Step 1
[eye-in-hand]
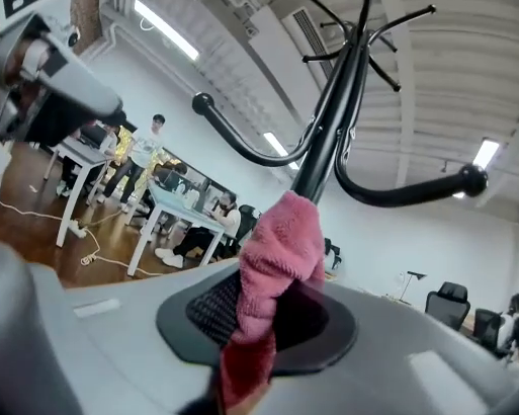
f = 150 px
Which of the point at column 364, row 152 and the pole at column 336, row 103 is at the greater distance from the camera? the point at column 364, row 152
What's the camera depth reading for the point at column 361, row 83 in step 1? ~0.14 metres
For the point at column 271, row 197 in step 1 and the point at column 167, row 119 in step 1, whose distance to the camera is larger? the point at column 271, row 197 in step 1
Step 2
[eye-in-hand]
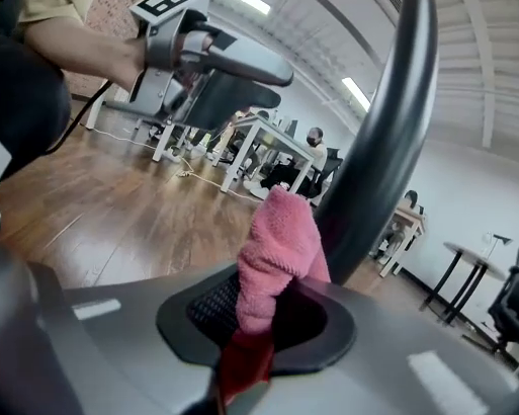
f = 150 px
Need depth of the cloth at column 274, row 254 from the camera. ~0.07 metres
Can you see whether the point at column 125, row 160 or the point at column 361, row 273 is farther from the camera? the point at column 361, row 273
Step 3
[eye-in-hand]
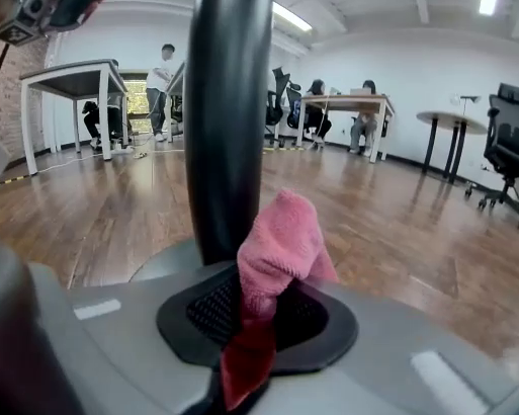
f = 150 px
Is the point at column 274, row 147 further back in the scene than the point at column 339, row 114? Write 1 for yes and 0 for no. 0
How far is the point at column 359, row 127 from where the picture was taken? ~1.89 metres
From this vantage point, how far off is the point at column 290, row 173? ~0.76 metres
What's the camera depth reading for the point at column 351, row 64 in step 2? ~1.84 metres
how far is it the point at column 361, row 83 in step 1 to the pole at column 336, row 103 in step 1 ~0.07 metres
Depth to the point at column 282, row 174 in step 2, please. ~1.85 metres
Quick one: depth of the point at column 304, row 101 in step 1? ~1.70 metres
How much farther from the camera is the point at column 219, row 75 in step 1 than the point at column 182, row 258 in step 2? 1.70 metres
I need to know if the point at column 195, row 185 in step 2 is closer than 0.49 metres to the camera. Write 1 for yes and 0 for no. 0
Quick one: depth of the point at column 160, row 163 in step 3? ~0.80 metres
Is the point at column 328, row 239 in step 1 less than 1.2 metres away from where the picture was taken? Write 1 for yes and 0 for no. 0
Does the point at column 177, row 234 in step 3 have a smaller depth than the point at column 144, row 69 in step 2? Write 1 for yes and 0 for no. 0
